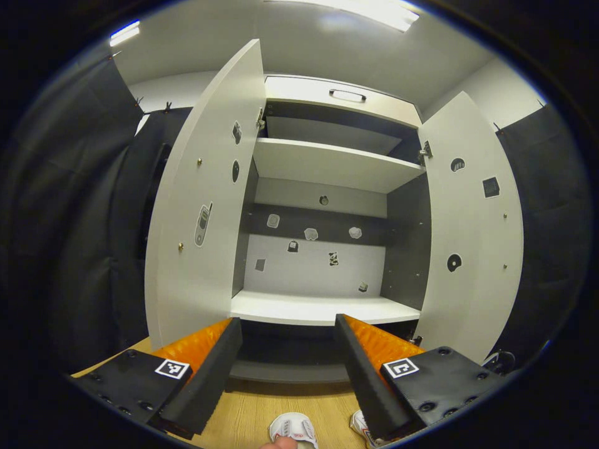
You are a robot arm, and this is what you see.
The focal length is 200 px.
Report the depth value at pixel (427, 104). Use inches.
~49.5 inches
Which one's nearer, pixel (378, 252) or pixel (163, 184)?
pixel (163, 184)
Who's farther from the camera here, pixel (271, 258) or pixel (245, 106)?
pixel (271, 258)
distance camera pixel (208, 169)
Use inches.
~8.0 inches
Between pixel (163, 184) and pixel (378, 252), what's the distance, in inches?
~27.0 inches
